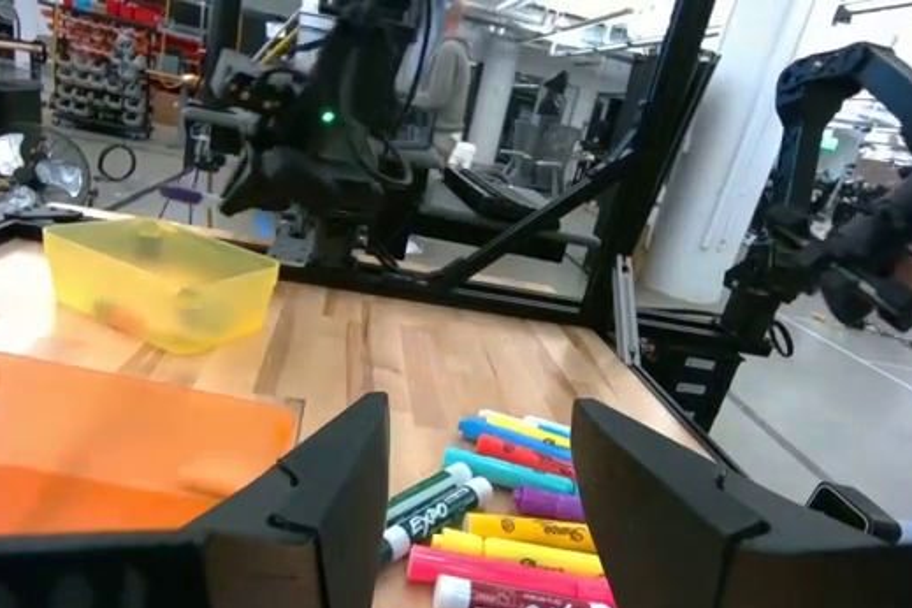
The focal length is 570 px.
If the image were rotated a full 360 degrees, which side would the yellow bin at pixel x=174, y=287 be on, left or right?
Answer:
left
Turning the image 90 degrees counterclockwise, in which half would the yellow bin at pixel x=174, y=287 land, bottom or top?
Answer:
bottom
